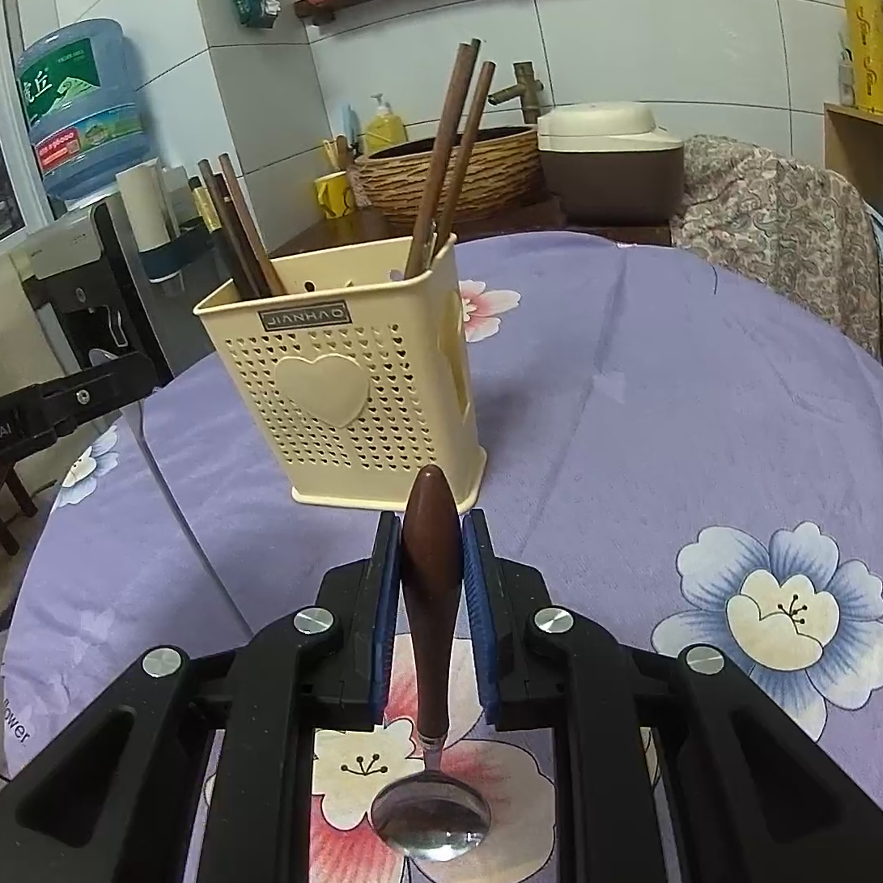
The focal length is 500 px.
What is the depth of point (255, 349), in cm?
26.2
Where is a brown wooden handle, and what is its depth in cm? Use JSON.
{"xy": [431, 528], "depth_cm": 11.2}
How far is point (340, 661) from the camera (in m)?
0.070
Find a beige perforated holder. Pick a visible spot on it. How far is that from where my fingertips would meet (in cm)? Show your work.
Where the fingertips would meet: at (434, 537), depth ≈ 12.9 cm
Beige perforated holder: at (350, 371), depth ≈ 25.2 cm
Ahead = object depth - fingertip depth = 25.2 - 12.9 = 12.3 cm
Right of the fingertips ≈ -4.2 cm
Down from the fingertips ≈ -5.1 cm
Distance = √(ahead² + right² + down²) = √(12.3² + (-4.2)² + (-5.1)²) = 14.0 cm
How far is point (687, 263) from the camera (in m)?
0.507
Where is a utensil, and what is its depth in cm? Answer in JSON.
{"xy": [418, 258], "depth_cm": 23.3}
